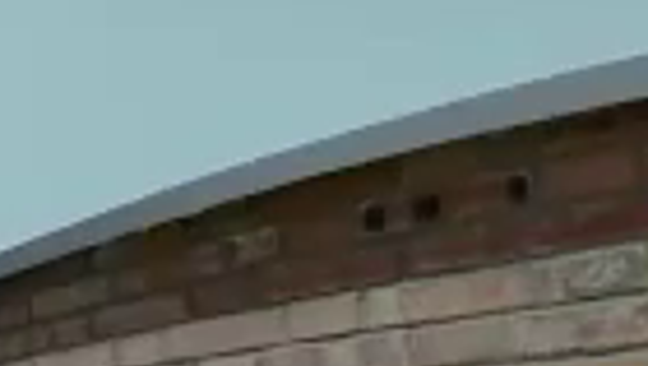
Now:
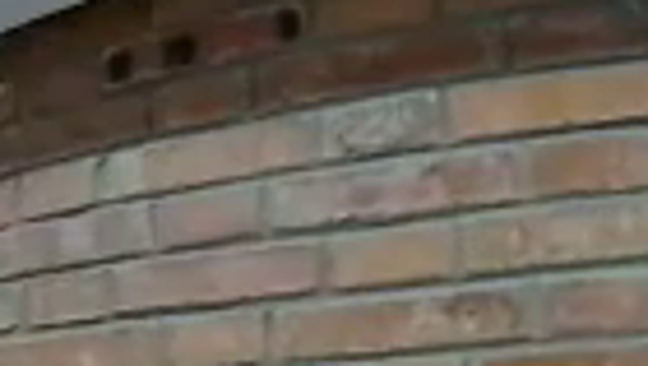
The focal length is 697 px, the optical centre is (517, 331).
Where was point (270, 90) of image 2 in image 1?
[506, 242]
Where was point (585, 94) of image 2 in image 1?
out of view
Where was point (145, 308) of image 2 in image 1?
out of view
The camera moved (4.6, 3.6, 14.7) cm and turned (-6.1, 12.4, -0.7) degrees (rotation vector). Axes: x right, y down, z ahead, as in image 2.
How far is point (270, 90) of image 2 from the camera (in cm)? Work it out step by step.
Same point in image 1: (506, 242)
Lens distortion: too large to triangulate
Depth ≈ 58.7 cm
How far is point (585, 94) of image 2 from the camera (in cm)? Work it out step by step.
Same point in image 1: out of view, so can't triangulate
Depth ≈ 54.7 cm
